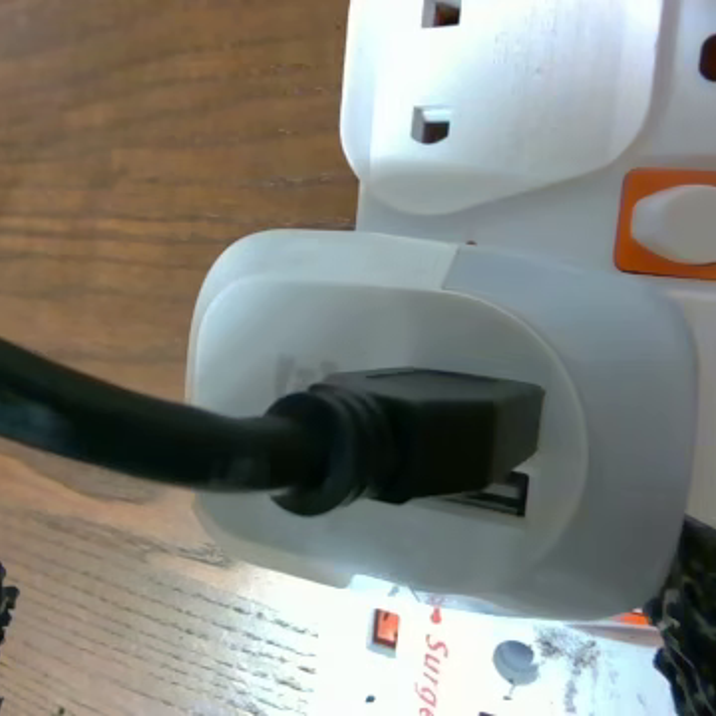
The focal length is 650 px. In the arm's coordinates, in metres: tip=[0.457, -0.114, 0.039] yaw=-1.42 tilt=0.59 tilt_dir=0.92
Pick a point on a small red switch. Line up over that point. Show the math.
Small red switch: pixel (384, 627)
Where the gripper would land: (294, 591)
Gap right in the image ~ 0.005 m
Gap up in the image ~ -0.015 m
Image right, in the arm's axes = (cos(yaw), sin(yaw)) = (cos(-1.42), sin(-1.42)) = (0.150, -0.989)
Image up, in the arm's axes = (-sin(yaw), cos(yaw)) = (0.989, 0.150)
Move = gap right * image right + gap up * image up = 0.005 * (0.150, -0.989) + (-0.015) * (0.989, 0.150) = (-0.014, -0.007) m
Target = tip + move = (0.457, -0.114) + (-0.014, -0.007) = (0.443, -0.121) m
Distance to move = sqrt((-0.014)**2 + (-0.007)**2) = 0.016 m
Lined up before moving (within 0.02 m)? 0.016 < 0.02, so yes
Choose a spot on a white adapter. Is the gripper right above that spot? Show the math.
White adapter: pixel (637, 418)
Where the gripper would land: (294, 591)
Gap right in the image ~ 0.044 m
Gap up in the image ~ 0.028 m
Image right, in the arm's axes = (cos(yaw), sin(yaw)) = (cos(-1.42), sin(-1.42)) = (0.150, -0.989)
Image up, in the arm's axes = (-sin(yaw), cos(yaw)) = (0.989, 0.150)
Move = gap right * image right + gap up * image up = 0.044 * (0.150, -0.989) + 0.028 * (0.989, 0.150) = (0.034, -0.039) m
Target = tip + move = (0.457, -0.114) + (0.034, -0.039) = (0.491, -0.153) m
Distance to move = sqrt(0.034**2 + (-0.039)**2) = 0.052 m
Lined up (within 0.02 m)? 0.052 >= 0.02, so no
